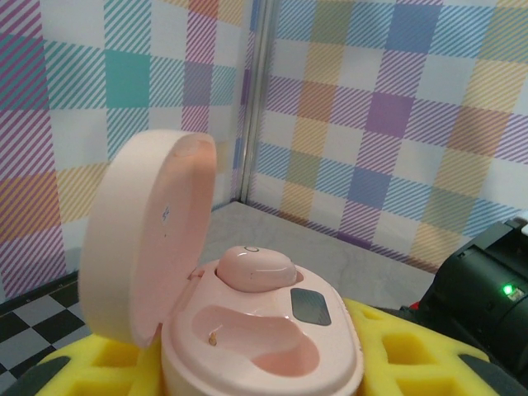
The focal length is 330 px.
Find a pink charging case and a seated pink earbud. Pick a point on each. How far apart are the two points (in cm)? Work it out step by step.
Pink charging case: pixel (286, 340), depth ~ 6.4 cm
Seated pink earbud: pixel (250, 270), depth ~ 8.1 cm
Offset in the image plane ~ 1.3 cm
Depth offset = 8.1 - 6.4 = 1.7 cm
Distance = sqrt(offset in the image plane**2 + depth offset**2) = sqrt(1.3**2 + 1.7**2) = 2.1 cm
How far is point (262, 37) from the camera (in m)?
0.797
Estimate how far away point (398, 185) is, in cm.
75.3
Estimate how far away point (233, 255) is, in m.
0.085
